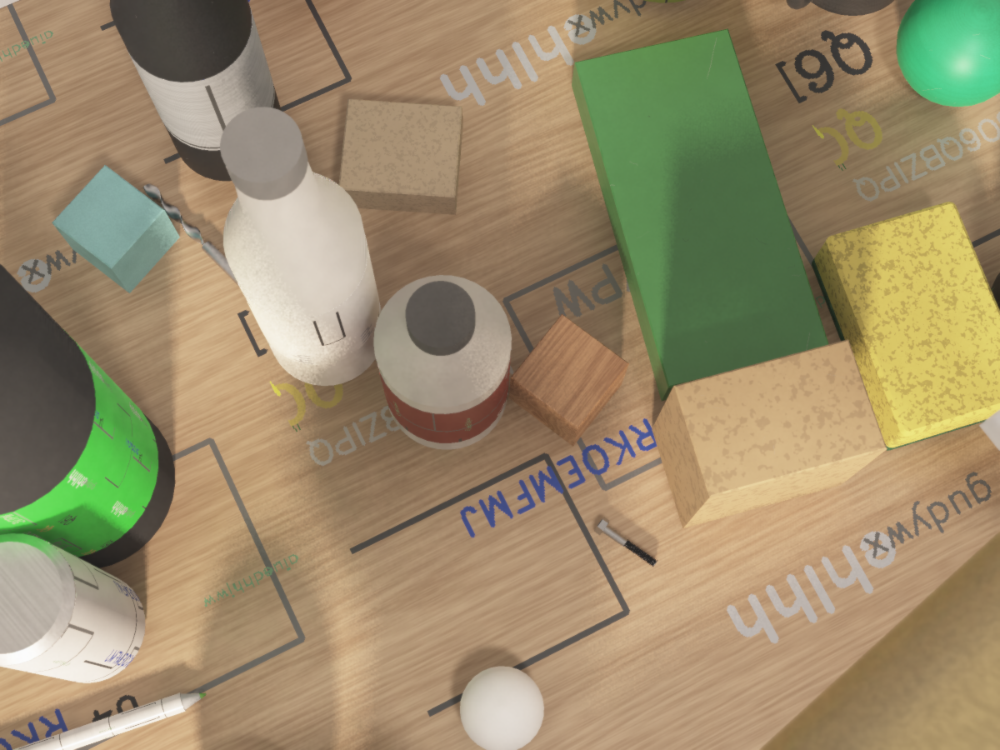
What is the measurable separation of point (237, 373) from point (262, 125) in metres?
0.24

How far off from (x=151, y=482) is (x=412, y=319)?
0.523 feet

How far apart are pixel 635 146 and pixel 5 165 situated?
33.6 cm

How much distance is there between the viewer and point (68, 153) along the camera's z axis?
0.77m

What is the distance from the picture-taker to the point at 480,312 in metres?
0.64

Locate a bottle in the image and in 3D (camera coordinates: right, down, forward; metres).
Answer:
(298, 252), at (-0.081, -0.050, 0.578)

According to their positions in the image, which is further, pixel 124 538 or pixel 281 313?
pixel 124 538

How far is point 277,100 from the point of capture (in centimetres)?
74.7

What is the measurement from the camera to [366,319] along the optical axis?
2.220ft

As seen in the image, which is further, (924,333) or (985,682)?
(924,333)

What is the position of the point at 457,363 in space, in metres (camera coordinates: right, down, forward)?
(-0.018, -0.005, 0.628)

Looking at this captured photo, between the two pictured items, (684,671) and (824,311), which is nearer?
(684,671)

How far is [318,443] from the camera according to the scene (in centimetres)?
72.9

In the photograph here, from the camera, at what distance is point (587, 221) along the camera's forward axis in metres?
0.76

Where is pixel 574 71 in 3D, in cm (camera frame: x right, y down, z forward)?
(4.0, -16.2, 76.3)

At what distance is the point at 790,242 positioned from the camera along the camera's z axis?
2.396 ft

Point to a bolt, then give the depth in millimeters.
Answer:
(622,541), 711 millimeters

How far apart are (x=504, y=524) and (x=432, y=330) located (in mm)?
147

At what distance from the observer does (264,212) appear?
21.54 inches
